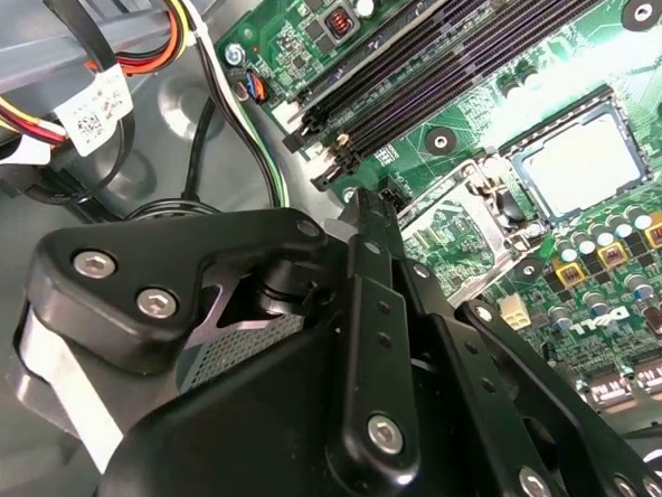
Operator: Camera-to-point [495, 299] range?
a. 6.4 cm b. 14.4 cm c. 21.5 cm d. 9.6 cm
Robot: c
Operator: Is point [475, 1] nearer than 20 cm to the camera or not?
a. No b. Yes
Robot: b
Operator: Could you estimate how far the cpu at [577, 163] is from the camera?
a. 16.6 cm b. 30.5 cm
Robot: a
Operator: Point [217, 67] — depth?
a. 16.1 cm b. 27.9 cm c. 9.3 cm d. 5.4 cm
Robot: a
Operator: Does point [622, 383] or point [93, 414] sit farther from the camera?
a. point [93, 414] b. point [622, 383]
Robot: b
